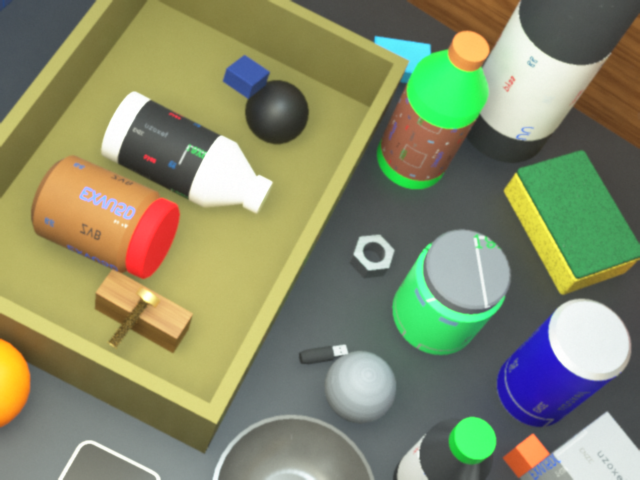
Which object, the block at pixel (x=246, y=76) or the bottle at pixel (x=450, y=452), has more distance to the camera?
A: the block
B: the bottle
A
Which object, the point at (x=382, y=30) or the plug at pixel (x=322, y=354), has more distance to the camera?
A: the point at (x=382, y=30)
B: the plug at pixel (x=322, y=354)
A
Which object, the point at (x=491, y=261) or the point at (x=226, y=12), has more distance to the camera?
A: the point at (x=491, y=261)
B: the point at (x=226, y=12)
B
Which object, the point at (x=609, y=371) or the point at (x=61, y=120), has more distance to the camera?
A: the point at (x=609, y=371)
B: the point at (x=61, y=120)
B
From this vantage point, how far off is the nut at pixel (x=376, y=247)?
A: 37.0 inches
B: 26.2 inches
A
